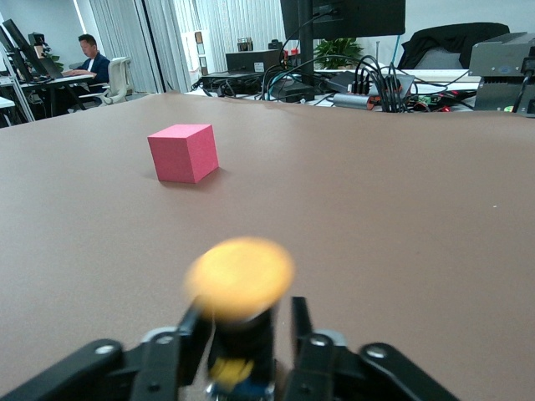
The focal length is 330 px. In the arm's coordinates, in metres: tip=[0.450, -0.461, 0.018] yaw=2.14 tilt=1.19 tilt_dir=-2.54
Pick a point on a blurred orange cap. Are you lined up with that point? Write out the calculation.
Blurred orange cap: pixel (241, 268)
Spot straight below the gripper: (249, 326)
Gap right in the picture ≈ 0.005 m (as if seen from straight overhead; perspective puts the point's pixel left of the landing spot)
Gap up in the picture ≈ -0.018 m (as if seen from straight overhead; perspective puts the point's pixel above the landing spot)
Picture right, in the arm's axes = (cos(yaw), sin(yaw)) = (cos(2.14), sin(2.14)) = (-0.539, 0.842)
Picture up, in the arm's axes = (-sin(yaw), cos(yaw)) = (-0.842, -0.539)
Move = gap right · picture right + gap up · picture up = 0.005 · (-0.539, 0.842) + (-0.018) · (-0.842, -0.539) = (0.012, 0.014) m
Goal = tip + move = (0.450, -0.461) + (0.012, 0.014) = (0.462, -0.447) m
Distance to move = √(0.012² + 0.014²) = 0.018 m
Lined up (within 0.02 m)? 0.018 < 0.02, so yes
